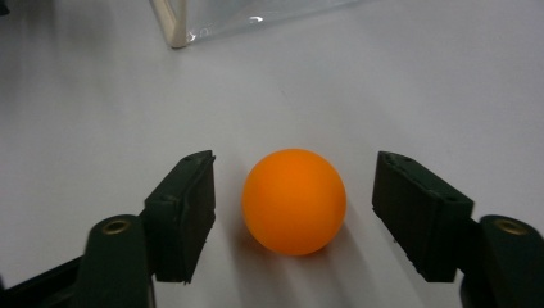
* **the ball at column 294, row 200 depth (from camera):** 92 mm.
* **sensor-to-pixel column 341, row 149 distance:** 139 mm.
* **viewer distance to pixel column 357, row 128:** 145 mm.
